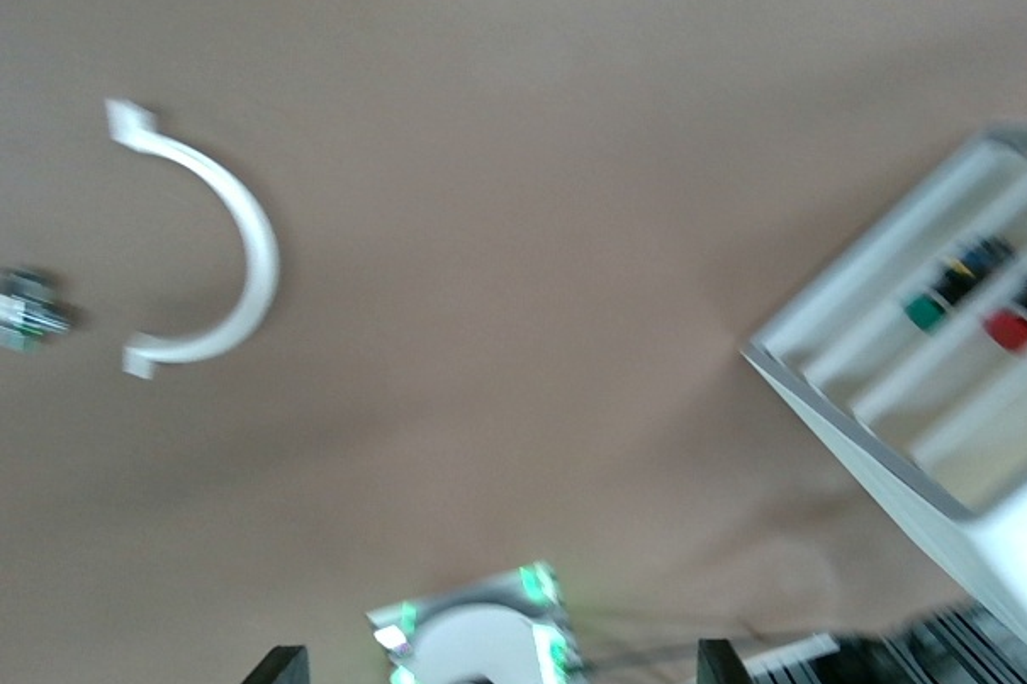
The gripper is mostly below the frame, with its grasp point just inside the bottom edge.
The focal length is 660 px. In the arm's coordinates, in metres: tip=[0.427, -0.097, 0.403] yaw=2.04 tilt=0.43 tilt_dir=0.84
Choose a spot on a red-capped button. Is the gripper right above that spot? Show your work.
Red-capped button: pixel (1005, 326)
Spot straight below the gripper: (449, 252)
Offset right in the picture ≈ 0.368 m
Offset up in the picture ≈ -0.031 m
Picture right, in the arm's axes = (cos(yaw), sin(yaw)) = (cos(2.04), sin(2.04)) = (-0.452, 0.892)
Picture up, in the arm's axes = (-sin(yaw), cos(yaw)) = (-0.892, -0.452)
Move = offset right * picture right + offset up * picture up = 0.368 * (-0.452, 0.892) + (-0.031) * (-0.892, -0.452) = (-0.139, 0.342) m
Target = tip + move = (0.427, -0.097) + (-0.139, 0.342) = (0.288, 0.245) m
Distance to move = sqrt((-0.139)^2 + 0.342^2) = 0.369 m
Lined up (within 0.02 m)? 0.369 >= 0.02, so no
